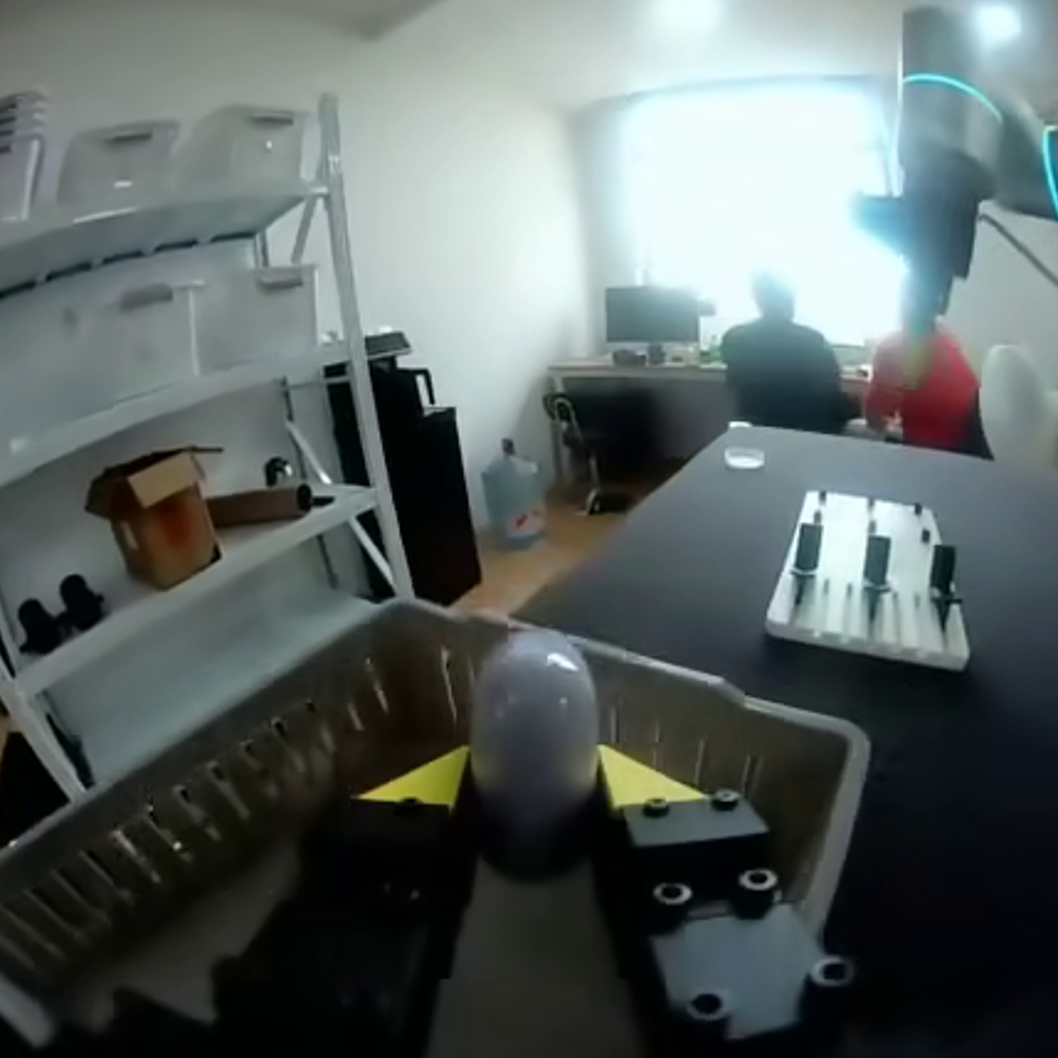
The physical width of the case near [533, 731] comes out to 2.5cm.
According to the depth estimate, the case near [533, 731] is 9.1cm from the camera.
